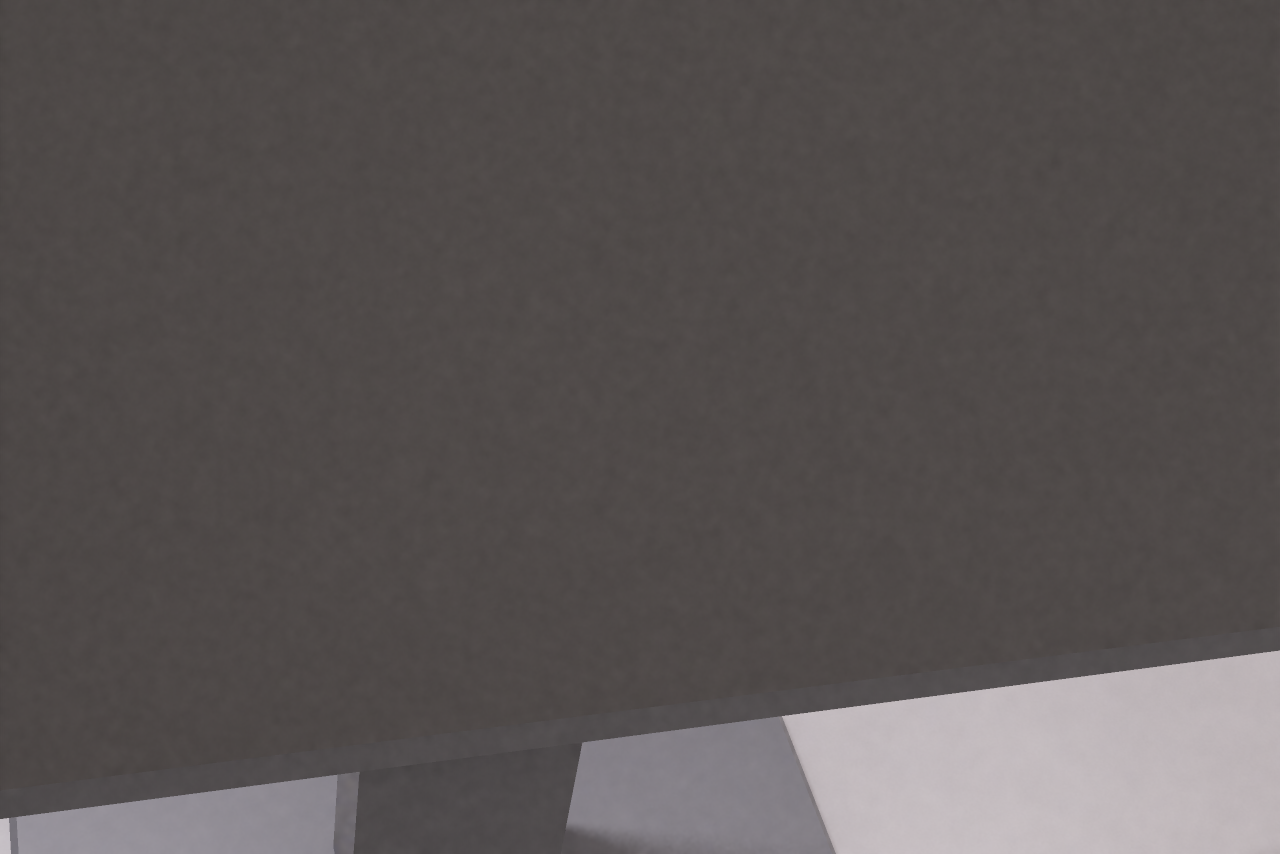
1. Give me the range from the camera to the spot at (773, 723). [m] A rough figure will do. Digits only.
0.59
2. Tell me the distance from the viewpoint to the spot at (168, 831). [m] A rough figure will do. Digits only.
0.53
3. What depth would a depth sensor at the camera report for the spot at (499, 111) (m)? A rough figure will do. Digits only.
0.34
4. How far from the camera would you say the spot at (596, 623) is (m)? A rough figure will do. Digits only.
0.44
5. Measure the spot at (631, 627) to the spot at (596, 623), straight line. [m] A rough figure will do. Digits only.
0.01
